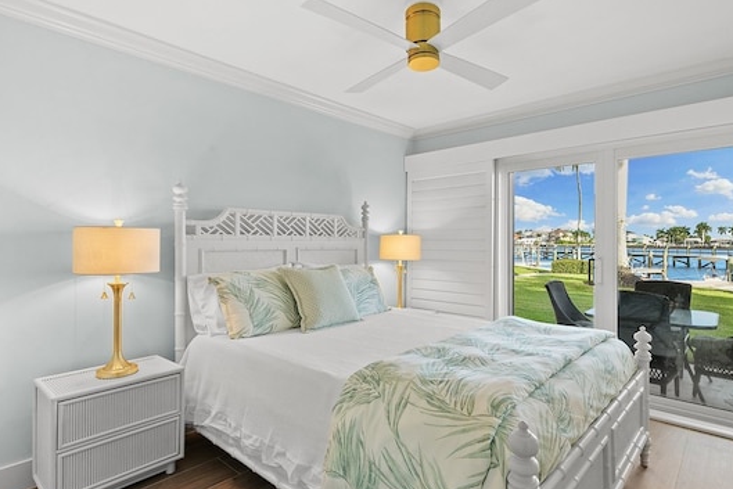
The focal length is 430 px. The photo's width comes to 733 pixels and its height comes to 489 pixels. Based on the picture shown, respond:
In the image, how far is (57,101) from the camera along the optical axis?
249cm

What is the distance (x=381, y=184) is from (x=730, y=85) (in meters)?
2.87

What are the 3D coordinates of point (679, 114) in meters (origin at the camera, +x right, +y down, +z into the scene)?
(2.23, -0.93, 2.94)

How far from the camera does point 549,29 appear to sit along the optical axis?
2424 mm

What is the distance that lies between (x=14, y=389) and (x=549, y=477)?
263cm

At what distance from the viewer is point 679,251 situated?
3095mm

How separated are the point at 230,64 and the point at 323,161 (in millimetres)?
1120

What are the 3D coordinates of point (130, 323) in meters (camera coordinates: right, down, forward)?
(-1.46, 0.49, 2.77)

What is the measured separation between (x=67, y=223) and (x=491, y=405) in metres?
2.45

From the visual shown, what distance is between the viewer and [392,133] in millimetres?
4538

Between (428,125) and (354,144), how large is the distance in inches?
34.8

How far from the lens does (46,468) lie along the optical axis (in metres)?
2.15

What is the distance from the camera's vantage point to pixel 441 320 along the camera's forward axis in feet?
9.99

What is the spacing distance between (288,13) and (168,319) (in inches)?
80.2

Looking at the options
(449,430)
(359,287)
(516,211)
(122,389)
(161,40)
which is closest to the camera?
(449,430)

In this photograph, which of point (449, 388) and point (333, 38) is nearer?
point (449, 388)

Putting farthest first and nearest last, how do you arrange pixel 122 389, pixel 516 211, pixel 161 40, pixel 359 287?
pixel 516 211, pixel 359 287, pixel 161 40, pixel 122 389

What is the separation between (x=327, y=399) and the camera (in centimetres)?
183

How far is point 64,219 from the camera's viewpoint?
2.51 m

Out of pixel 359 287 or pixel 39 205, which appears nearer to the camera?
pixel 39 205

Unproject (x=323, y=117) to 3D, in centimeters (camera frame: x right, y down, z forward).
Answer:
(-37, -114, 388)

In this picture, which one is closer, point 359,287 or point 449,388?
point 449,388

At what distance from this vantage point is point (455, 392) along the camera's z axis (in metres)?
1.52
